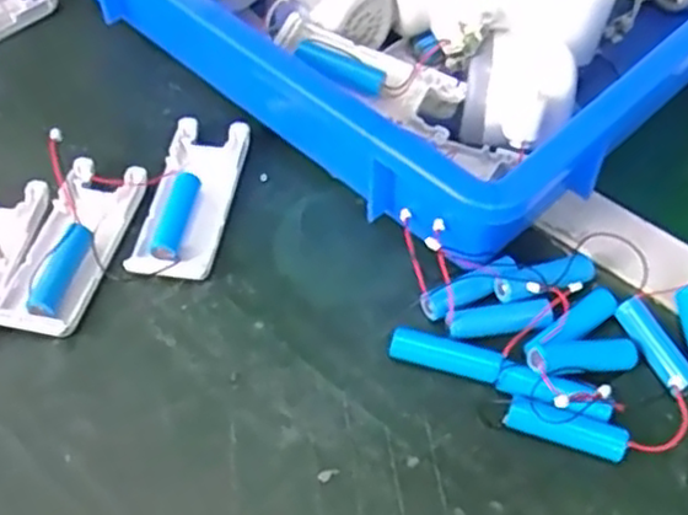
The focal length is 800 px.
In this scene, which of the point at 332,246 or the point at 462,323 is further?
the point at 332,246

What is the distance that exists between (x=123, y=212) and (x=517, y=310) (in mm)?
204

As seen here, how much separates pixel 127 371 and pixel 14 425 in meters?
0.052

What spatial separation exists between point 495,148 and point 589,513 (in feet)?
0.611

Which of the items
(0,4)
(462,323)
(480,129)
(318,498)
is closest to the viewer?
(318,498)

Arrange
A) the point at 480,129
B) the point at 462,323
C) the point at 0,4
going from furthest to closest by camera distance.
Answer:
the point at 0,4
the point at 480,129
the point at 462,323

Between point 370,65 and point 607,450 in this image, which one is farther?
point 370,65

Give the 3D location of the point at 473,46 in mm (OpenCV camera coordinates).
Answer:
(65, -106, 398)

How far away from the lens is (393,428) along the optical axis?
0.349 meters

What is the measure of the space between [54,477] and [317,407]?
0.113 meters

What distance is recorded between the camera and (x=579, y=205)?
1.365ft

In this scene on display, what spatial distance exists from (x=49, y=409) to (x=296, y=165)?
18.1 centimetres

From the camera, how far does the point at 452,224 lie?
1.246 ft

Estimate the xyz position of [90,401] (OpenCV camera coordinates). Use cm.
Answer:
(-11.2, 6.4, 35.8)

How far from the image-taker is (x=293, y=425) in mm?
350

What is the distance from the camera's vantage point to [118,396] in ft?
1.178

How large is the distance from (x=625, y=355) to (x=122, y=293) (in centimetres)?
24.1

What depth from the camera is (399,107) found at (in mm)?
415

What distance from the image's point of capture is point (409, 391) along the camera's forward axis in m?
0.360

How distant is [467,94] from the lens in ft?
1.328

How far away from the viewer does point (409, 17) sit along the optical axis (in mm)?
463

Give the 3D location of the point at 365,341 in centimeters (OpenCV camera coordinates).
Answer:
(1.0, 3.9, 37.5)

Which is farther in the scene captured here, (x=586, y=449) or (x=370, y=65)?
(x=370, y=65)
